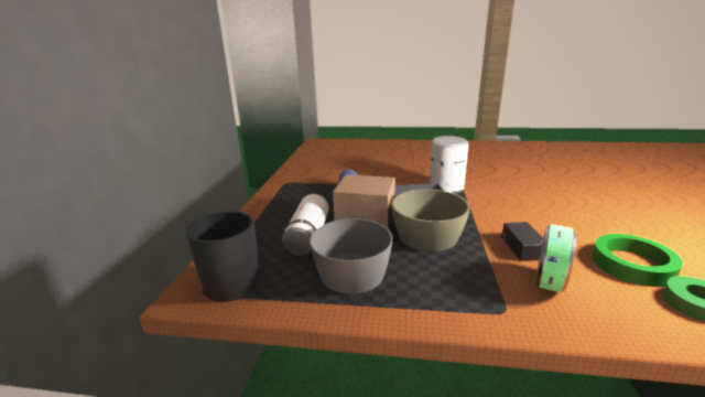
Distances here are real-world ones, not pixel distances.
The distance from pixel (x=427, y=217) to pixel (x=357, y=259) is 180 millimeters.
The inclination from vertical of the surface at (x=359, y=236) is 11 degrees.
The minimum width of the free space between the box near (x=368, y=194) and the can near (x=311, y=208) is 18 millimeters.
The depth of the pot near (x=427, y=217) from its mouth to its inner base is 58 millimeters.
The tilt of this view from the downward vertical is 66 degrees.
